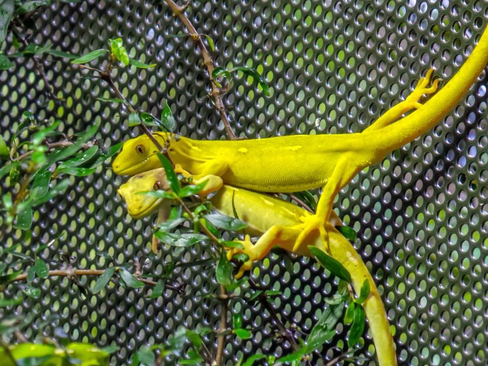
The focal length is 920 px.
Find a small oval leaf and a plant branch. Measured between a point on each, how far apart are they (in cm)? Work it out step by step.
Small oval leaf: at (330, 264), depth ≈ 29.8 cm
Plant branch: at (86, 273), depth ≈ 31.9 cm
Offset across the image ≈ 8.2 cm
Depth offset = 31.9 - 29.8 = 2.1 cm
Straight-line distance = sqrt(offset across the image^2 + depth offset^2) = sqrt(8.2^2 + 2.1^2) = 8.5 cm
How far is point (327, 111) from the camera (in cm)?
34.9
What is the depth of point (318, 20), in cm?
35.2
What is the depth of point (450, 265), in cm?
32.3
